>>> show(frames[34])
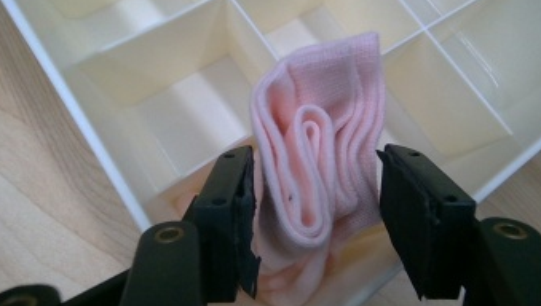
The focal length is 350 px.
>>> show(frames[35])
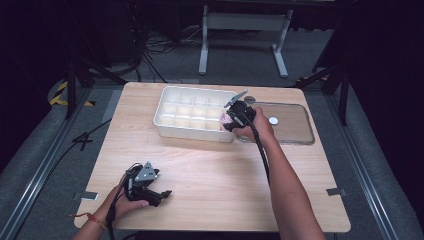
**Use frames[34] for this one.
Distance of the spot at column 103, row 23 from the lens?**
183 millimeters.

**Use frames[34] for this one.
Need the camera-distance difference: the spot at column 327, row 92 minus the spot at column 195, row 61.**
-71 millimeters.

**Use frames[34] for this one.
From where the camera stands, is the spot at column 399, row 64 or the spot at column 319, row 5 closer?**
The spot at column 399, row 64.

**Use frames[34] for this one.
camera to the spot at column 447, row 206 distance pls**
64 millimeters.

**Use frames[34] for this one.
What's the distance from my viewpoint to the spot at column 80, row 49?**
176 millimeters.

